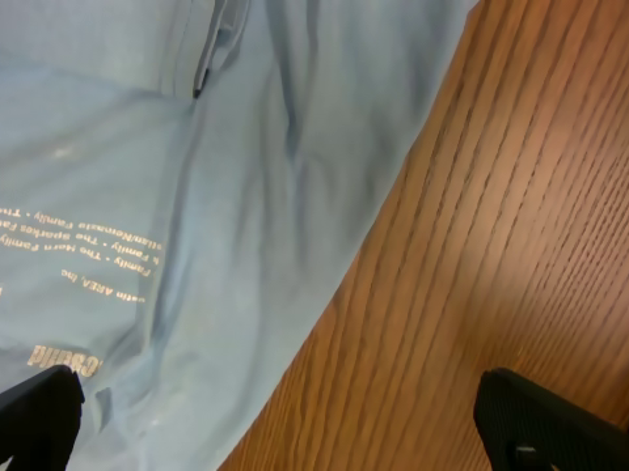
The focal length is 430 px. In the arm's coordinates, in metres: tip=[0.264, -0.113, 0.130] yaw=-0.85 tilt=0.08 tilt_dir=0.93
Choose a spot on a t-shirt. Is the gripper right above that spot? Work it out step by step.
T-shirt: pixel (114, 226)
Where the gripper would land: (284, 210)
Gap right in the image: about -0.093 m
Gap up in the image: about -0.010 m
Image right, in the arm's axes = (cos(yaw), sin(yaw)) = (cos(-0.85), sin(-0.85)) = (0.660, -0.751)
Image up, in the arm's axes = (-sin(yaw), cos(yaw)) = (0.751, 0.660)
Move = gap right * image right + gap up * image up = -0.093 * (0.660, -0.751) + (-0.010) * (0.751, 0.660) = (-0.069, 0.063) m
Target = tip + move = (0.264, -0.113) + (-0.069, 0.063) = (0.195, -0.050) m
Length of the move = sqrt((-0.069)^2 + 0.063^2) = 0.093 m
Lined up (within 0.02 m)? 0.093 >= 0.02, so no
